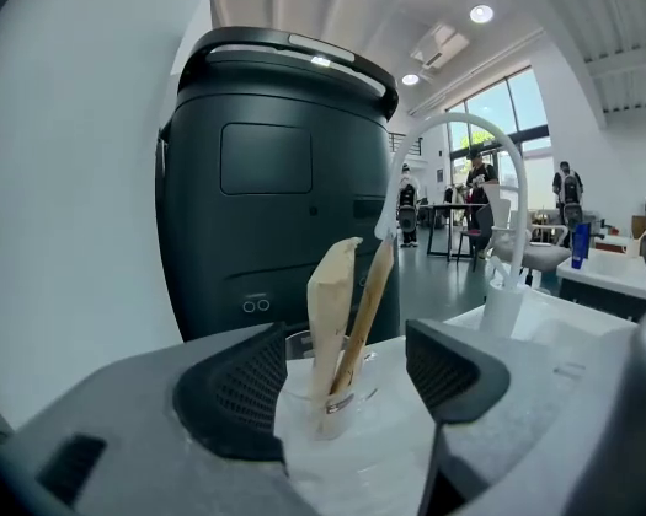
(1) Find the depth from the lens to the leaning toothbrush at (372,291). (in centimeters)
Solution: roughly 11.3 centimeters
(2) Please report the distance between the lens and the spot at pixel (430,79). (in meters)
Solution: roughly 3.546 meters
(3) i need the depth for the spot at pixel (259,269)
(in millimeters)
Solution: roughly 323 millimeters
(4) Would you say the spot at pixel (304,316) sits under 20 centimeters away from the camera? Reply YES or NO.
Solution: NO
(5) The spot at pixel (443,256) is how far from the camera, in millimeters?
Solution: roughly 2302 millimeters
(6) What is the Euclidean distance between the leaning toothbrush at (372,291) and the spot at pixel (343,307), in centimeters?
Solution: roughly 2.6 centimeters
